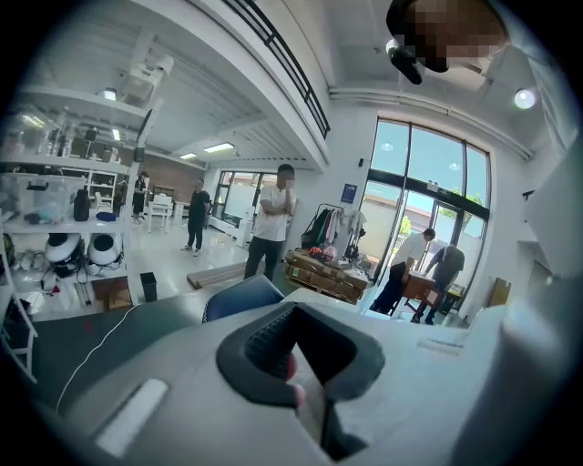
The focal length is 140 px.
Is it the spot at (381,197) or the blue chair @ (242,295) that's farther from the camera?
=> spot at (381,197)
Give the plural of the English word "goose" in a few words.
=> The plural is "geese".
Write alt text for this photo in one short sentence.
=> Fisheye view of people standing in a bright, high-ceilinged workspace, with a dark gripper in the foreground.
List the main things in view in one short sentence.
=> There are several people, shelves, a clothes rack, cardboard boxes, a chair, tall windows and a dark gripper.
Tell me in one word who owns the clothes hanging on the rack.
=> Unknown
